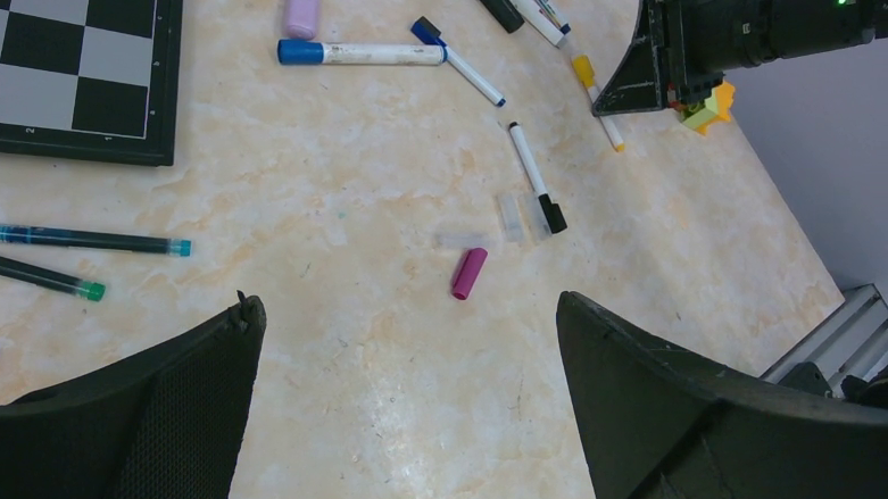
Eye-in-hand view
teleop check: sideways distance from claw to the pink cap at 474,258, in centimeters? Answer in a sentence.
The off-center distance of the pink cap at 474,258 from the gripper centerline is 4.4 centimeters right.

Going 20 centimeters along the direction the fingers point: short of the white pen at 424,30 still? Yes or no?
Yes

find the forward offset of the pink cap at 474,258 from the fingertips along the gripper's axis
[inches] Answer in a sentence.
The gripper's remaining advance to be level with the pink cap at 474,258 is 5.5 inches.

